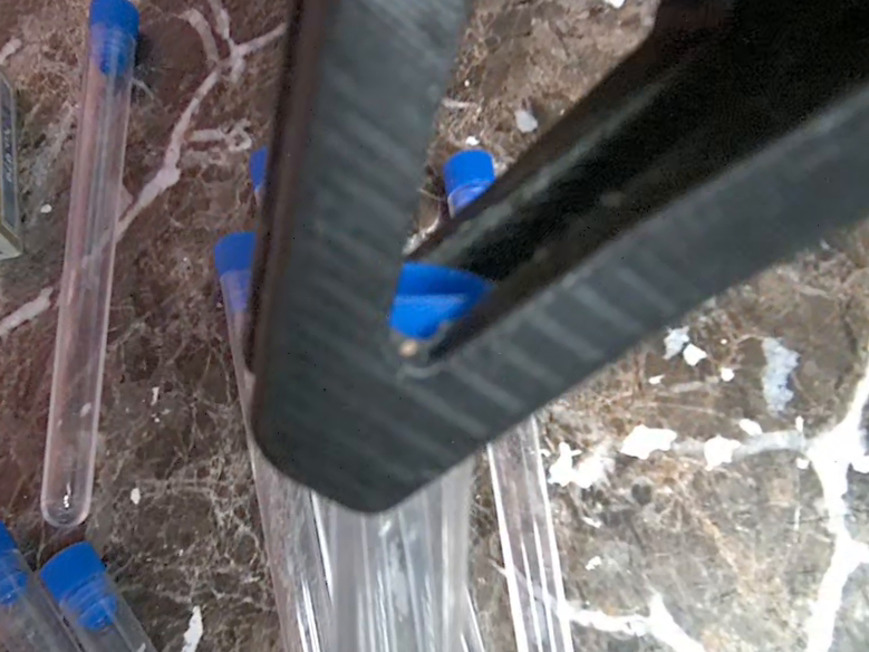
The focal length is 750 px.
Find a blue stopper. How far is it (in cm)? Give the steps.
Location: (77, 578)
Endpoints: (59, 553), (108, 626)
Size in pixels = sqrt((108 - 59)**2 + (626 - 553)**2) = 88 px
Physical size ~ 2.3 cm
Distance from the camera = focal length * physical size / size in pixels = 750 * 2.3 / 88 = 19.6 cm
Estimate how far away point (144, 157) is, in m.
0.25
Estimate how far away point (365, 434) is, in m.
0.07
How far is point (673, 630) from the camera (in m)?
0.21
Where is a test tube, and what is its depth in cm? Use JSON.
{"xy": [115, 20], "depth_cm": 24.4}
